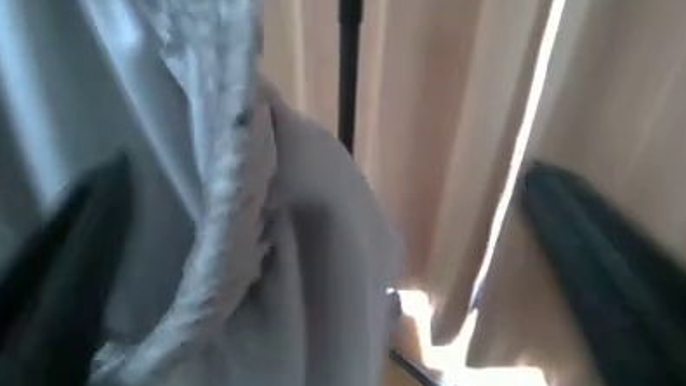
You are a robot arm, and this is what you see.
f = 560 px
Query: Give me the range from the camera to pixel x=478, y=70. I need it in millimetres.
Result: 701
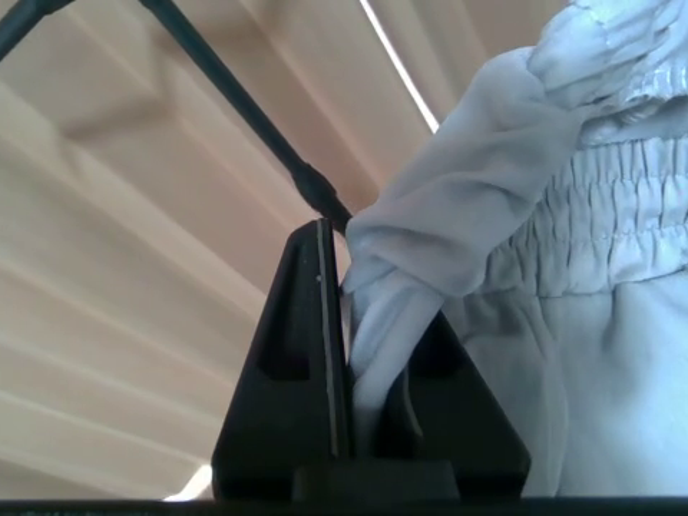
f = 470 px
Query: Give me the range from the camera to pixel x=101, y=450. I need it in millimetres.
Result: 1167
